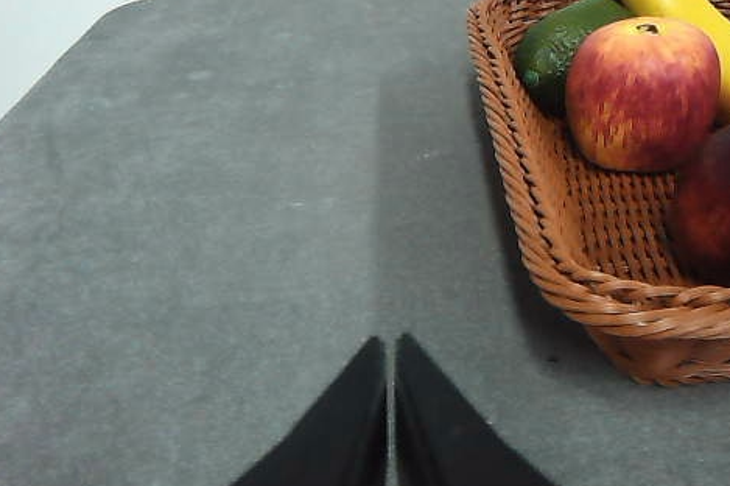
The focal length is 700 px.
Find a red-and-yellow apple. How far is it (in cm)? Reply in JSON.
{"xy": [645, 72], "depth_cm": 31.1}
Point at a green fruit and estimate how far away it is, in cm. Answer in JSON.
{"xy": [543, 53], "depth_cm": 37.7}
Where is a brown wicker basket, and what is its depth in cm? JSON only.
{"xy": [589, 223], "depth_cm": 31.9}
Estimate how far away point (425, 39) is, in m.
0.554
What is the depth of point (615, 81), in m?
0.316
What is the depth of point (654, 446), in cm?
23.5
